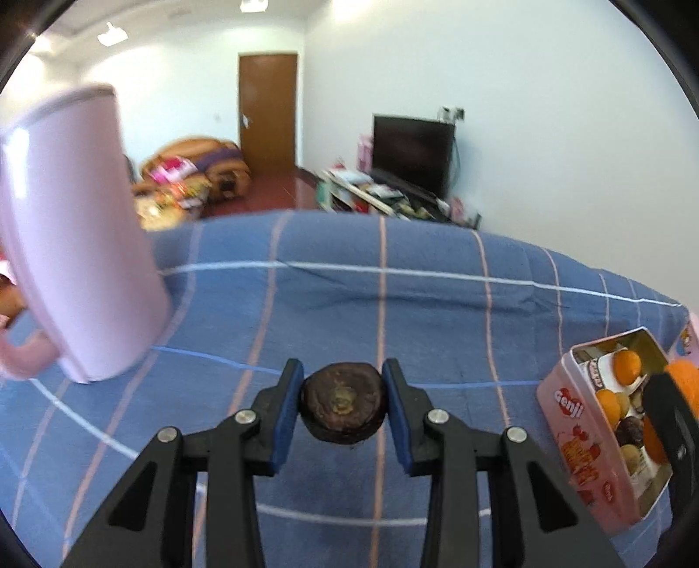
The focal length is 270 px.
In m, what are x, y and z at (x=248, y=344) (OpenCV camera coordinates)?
(-0.070, 0.034, 0.191)

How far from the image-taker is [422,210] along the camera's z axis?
134.3cm

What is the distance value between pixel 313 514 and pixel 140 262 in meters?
0.228

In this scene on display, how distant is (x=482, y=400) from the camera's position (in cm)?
16.1

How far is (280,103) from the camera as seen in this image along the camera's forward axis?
3.114 meters

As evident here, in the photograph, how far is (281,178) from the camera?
3.671m

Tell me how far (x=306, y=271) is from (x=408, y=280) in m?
0.080

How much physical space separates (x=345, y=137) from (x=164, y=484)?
9.428 feet

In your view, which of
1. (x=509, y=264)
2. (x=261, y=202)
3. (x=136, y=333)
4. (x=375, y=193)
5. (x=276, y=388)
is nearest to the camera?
(x=276, y=388)

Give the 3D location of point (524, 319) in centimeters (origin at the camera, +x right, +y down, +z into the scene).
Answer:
(15.7, 1.8, 19.1)

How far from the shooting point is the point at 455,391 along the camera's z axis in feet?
0.550

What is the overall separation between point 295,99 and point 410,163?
9.716ft

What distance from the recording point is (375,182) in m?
1.786

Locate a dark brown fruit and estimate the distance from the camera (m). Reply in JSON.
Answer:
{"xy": [343, 403], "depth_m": 0.098}

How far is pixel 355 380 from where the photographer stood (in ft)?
0.347

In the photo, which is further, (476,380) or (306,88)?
(306,88)

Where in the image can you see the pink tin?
[581,419]

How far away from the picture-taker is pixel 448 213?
1233 millimetres
